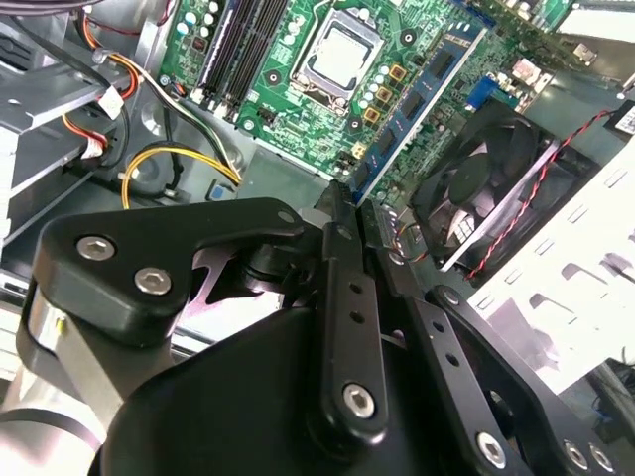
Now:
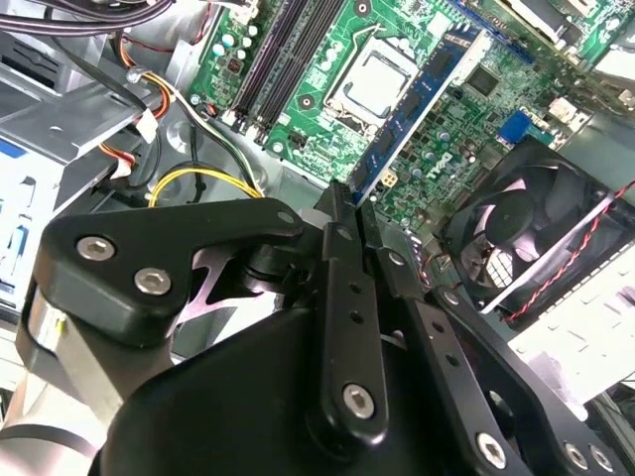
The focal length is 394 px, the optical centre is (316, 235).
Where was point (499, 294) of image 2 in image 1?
[456, 250]
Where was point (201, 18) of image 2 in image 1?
out of view
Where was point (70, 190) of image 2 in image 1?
[36, 166]
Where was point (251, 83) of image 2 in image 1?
[217, 61]
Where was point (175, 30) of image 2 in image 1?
[141, 12]
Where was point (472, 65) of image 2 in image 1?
[434, 32]
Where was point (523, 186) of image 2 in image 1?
[485, 149]
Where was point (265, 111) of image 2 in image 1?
[233, 88]
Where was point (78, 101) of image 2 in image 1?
[42, 79]
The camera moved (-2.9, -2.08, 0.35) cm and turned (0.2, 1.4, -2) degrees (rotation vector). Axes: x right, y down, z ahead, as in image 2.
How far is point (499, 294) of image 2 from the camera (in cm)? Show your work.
In image 1: (456, 250)
Lens distortion: small
With the camera's turn undone = (456, 250) rotated by (-0.2, -1.4, 2) degrees = (445, 256)
Disparity in x = 445 - 499 = -54 px
Pixels from centre = 445 - 316 = 129 px
Depth = (focal length * move right - pixels from centre * move ahead) / disparity = (394 * (-2.9) - 129 * 0.35) / (-54) = (-1142.6 - 45.15) / (-54) = -1187.75 / (-54) = 22.0 cm
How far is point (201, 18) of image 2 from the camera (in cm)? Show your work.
In image 1: out of view, so can't triangulate
Estimated depth ~ 28.3 cm
